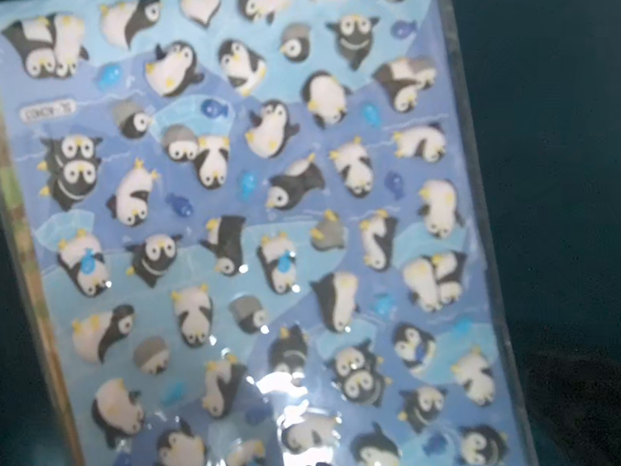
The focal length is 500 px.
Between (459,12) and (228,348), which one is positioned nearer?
(228,348)

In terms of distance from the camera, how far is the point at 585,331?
0.446 ft

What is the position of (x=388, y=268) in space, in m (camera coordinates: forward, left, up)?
(0.117, -0.015, -0.007)

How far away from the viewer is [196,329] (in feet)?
0.332

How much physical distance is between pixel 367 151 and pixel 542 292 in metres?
0.060

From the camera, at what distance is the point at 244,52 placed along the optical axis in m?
0.103

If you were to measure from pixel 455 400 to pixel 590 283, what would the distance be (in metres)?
0.042

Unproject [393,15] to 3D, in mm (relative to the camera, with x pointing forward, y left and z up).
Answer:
(114, -16, 44)

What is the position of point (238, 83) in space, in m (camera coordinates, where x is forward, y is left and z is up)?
(0.103, 0.015, 0.029)

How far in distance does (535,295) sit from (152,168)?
0.102m

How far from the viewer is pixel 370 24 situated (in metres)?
0.112

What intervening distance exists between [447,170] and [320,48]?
3.8 cm

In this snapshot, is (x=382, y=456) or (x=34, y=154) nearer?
(x=34, y=154)

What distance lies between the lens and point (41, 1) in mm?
86

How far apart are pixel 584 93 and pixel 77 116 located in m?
0.104

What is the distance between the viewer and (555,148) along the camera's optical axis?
12.9cm

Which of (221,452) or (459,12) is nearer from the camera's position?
(221,452)

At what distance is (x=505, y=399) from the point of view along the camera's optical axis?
12.3 cm

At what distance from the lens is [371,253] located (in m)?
0.115

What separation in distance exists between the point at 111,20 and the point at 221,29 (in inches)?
0.89

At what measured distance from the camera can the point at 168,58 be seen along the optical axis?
9.7cm
